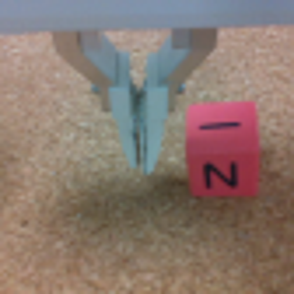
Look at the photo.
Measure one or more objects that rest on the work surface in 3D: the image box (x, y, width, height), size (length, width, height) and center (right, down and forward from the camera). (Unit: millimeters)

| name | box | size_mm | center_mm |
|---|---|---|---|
| red cube | [186, 102, 73, 94] | [37, 35, 34] | [40, 2, 192] |

